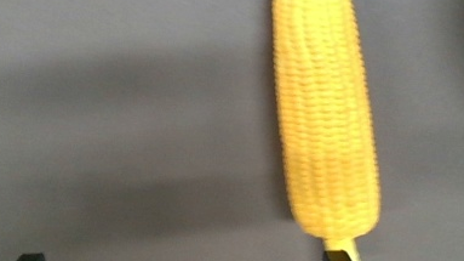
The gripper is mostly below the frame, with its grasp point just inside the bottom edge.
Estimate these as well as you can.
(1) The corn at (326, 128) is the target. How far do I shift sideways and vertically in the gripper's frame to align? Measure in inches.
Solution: It's 2.7 in right and 1.1 in up.
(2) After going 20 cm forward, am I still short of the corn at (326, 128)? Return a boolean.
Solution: false
